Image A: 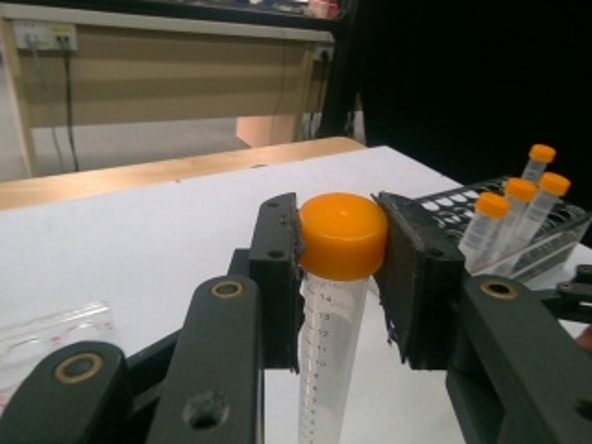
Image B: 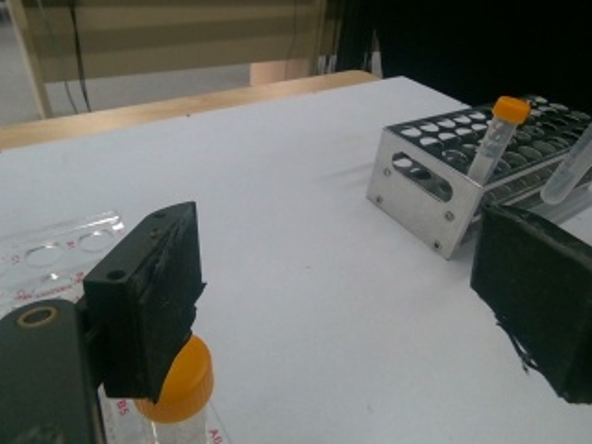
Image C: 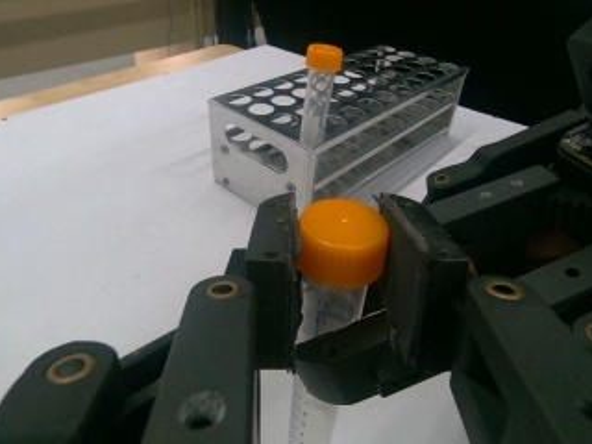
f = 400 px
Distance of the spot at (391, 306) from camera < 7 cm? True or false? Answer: False
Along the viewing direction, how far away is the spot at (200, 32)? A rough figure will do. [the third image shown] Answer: Roughly 173 cm
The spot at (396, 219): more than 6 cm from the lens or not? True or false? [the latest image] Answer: True
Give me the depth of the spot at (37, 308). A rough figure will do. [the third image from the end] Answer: Roughly 30 cm
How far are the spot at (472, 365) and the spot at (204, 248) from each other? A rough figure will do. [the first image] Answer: Roughly 34 cm
